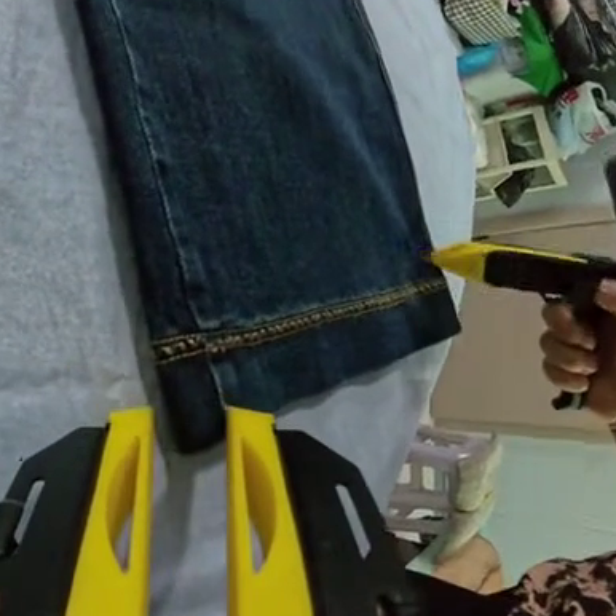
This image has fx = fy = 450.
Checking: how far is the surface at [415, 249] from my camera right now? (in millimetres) around 453 millimetres
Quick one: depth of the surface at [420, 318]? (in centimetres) around 43.6 centimetres
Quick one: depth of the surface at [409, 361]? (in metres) around 0.438 metres
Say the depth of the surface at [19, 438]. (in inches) around 6.1 inches
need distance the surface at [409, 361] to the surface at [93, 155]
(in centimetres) around 33.3 centimetres
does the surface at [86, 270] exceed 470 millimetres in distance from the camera no
